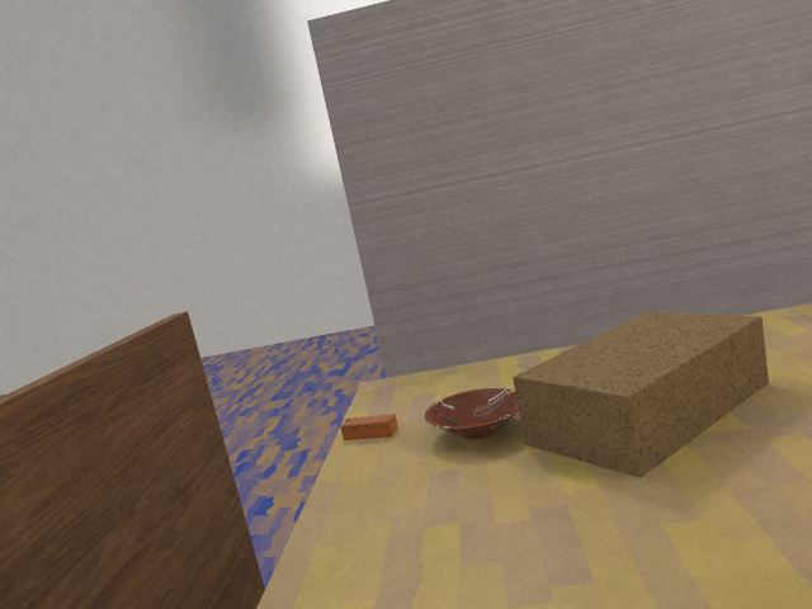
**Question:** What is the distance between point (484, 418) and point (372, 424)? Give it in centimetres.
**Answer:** 11 cm

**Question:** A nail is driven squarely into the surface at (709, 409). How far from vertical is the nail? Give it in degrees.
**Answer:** 90 deg

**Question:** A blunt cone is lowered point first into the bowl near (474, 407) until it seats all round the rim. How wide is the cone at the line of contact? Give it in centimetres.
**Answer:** 9 cm

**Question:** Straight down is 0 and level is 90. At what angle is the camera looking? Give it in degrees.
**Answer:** 80 deg

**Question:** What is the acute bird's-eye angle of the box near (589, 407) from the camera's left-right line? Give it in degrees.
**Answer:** 37 deg

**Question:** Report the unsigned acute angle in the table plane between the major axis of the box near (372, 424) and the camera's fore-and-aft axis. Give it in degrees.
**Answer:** 71 deg

